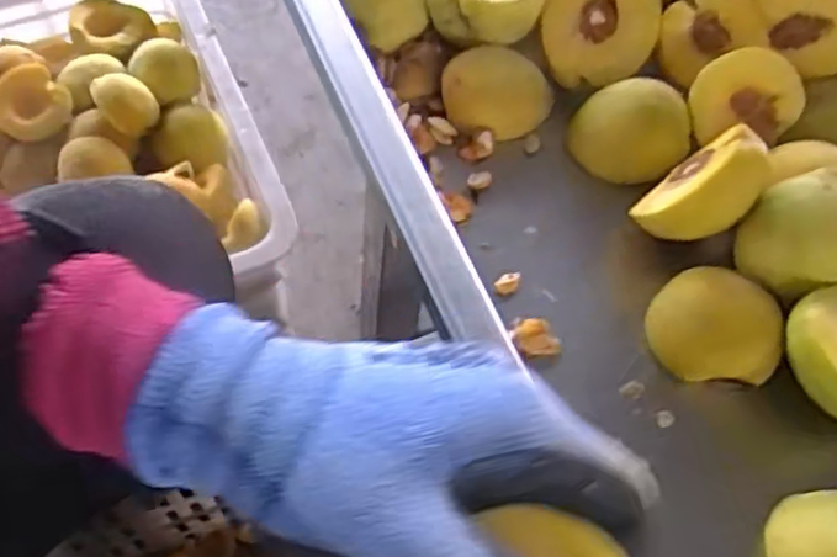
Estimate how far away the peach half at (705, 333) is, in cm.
35.6
